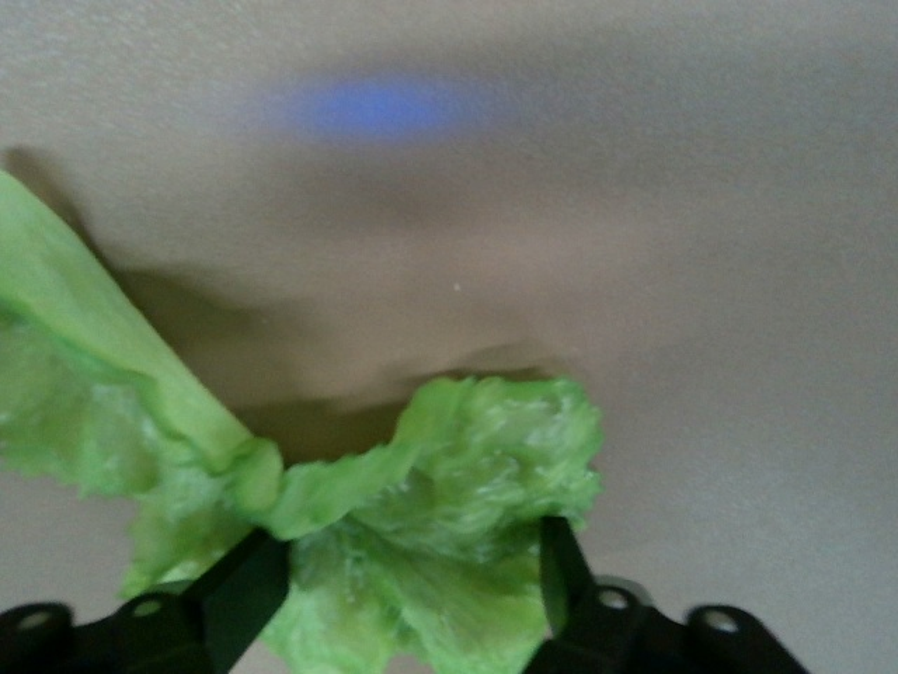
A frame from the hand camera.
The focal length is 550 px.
Input: How far am I from the lettuce, measured at the fingertips? Use centimeters. No need to be exact. Digits only.
Output: 4
